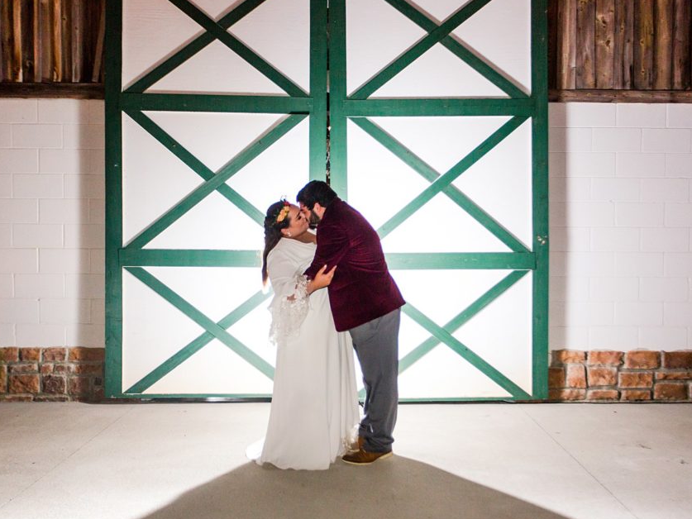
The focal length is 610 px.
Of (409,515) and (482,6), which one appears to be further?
(482,6)

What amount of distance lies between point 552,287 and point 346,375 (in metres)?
2.24

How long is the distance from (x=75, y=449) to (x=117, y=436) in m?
0.32

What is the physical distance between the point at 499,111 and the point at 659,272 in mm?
1875

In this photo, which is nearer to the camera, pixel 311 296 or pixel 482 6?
pixel 311 296

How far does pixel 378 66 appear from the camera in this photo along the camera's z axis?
495 cm

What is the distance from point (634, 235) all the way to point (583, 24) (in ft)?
5.83

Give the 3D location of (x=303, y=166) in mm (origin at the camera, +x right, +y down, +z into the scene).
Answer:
(-341, -748, 4928)

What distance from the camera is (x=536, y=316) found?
16.4 feet

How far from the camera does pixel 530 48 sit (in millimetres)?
4982

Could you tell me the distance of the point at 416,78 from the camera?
496 centimetres

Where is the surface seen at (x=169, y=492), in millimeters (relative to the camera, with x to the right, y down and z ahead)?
(-903, 1187, 3086)

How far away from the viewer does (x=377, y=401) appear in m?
3.53

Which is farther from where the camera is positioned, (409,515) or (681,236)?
(681,236)

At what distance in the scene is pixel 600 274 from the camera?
5.10 meters

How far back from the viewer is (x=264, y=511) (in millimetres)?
2862

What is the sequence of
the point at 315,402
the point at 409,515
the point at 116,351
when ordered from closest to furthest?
the point at 409,515 → the point at 315,402 → the point at 116,351

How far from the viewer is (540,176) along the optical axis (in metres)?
4.94

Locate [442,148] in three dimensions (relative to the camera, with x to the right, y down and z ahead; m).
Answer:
(0.78, -0.90, 4.97)

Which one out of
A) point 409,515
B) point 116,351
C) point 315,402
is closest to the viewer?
point 409,515

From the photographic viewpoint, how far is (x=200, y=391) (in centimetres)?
494

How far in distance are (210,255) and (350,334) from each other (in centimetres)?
181

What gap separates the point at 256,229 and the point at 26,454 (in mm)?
2274
